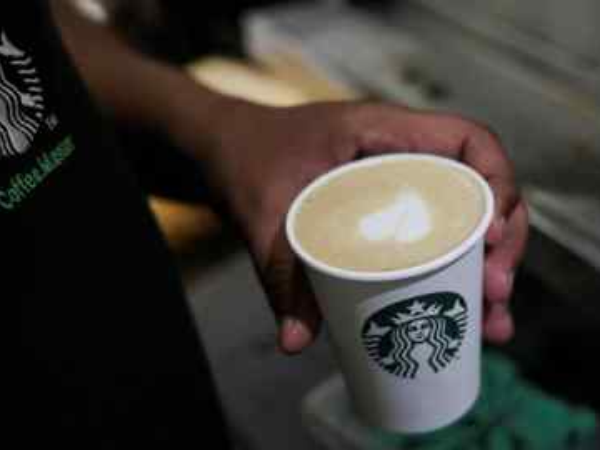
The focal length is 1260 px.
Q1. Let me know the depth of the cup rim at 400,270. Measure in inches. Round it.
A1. I'd estimate 18 in.

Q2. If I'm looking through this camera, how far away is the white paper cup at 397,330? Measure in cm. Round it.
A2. It's 50 cm away.

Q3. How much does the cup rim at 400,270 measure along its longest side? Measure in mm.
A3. Around 78 mm, longest side.

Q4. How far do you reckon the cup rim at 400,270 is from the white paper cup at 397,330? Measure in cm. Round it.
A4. 4 cm or so.

